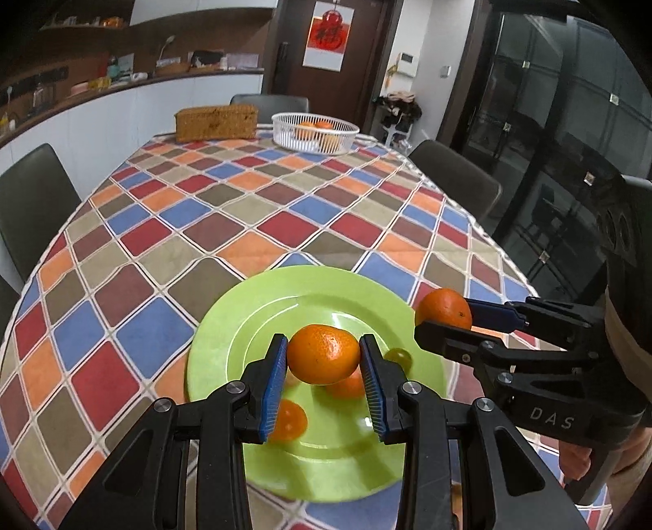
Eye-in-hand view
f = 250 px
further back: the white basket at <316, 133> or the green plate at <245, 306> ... The white basket.
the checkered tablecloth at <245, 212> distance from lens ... 36 centimetres.
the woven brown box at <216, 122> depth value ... 58 centimetres.
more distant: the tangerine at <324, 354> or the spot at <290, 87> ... The spot at <290, 87>.
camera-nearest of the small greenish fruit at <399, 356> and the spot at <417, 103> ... The small greenish fruit at <399, 356>.
